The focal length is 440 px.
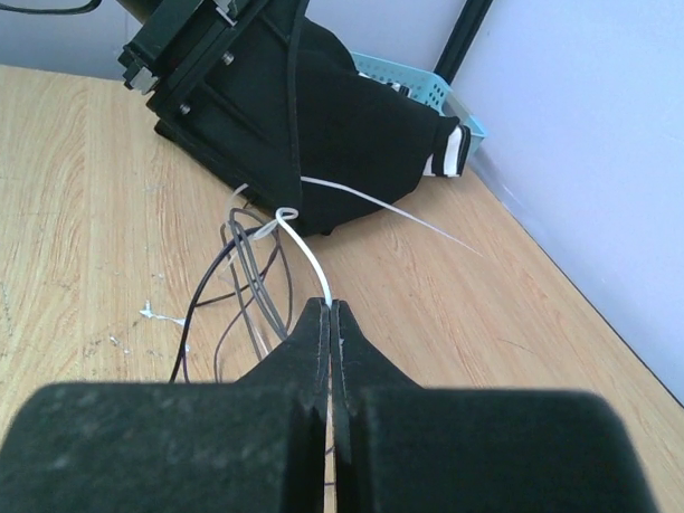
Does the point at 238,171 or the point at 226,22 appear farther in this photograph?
the point at 238,171

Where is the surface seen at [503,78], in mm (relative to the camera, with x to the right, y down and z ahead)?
(264, -291, 713)

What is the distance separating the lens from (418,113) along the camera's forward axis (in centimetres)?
55.2

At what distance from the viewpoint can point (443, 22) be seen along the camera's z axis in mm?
760

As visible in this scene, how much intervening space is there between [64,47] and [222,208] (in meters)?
0.35

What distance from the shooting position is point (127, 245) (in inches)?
15.29

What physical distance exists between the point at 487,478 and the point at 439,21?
0.85m

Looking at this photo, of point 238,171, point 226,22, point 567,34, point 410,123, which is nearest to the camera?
point 226,22

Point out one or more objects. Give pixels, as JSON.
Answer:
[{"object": "wires", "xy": [252, 277]}, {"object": "white strand", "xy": [305, 255]}]

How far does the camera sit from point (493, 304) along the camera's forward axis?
0.49 m

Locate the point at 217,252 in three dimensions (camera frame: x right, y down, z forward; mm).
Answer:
(-119, -4, 418)

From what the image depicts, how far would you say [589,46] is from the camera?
0.58m

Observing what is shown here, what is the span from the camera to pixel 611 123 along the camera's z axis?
560mm

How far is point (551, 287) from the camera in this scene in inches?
21.77

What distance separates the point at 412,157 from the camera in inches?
21.44

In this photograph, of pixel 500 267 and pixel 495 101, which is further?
pixel 495 101

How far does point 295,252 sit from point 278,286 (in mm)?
54

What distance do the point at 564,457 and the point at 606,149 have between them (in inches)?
25.58
